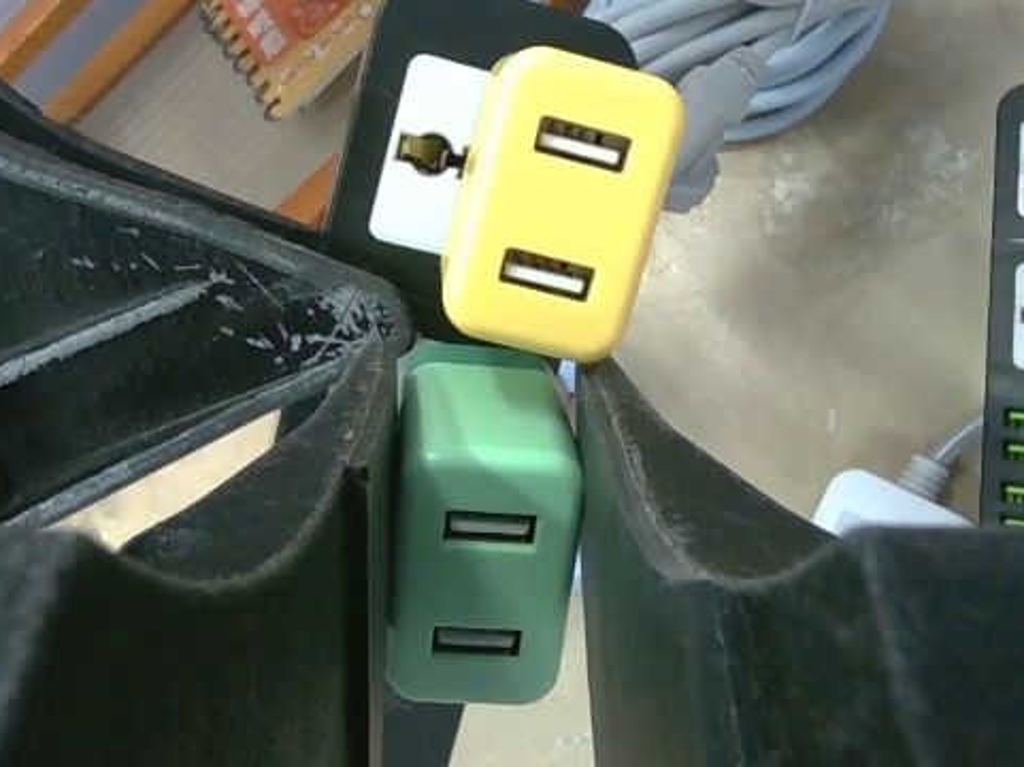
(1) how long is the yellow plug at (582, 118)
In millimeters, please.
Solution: I'd say 41 mm.
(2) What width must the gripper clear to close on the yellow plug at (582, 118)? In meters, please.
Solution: About 0.028 m.
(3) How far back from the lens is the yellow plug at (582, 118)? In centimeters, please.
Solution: The yellow plug at (582, 118) sits about 12.7 cm away.
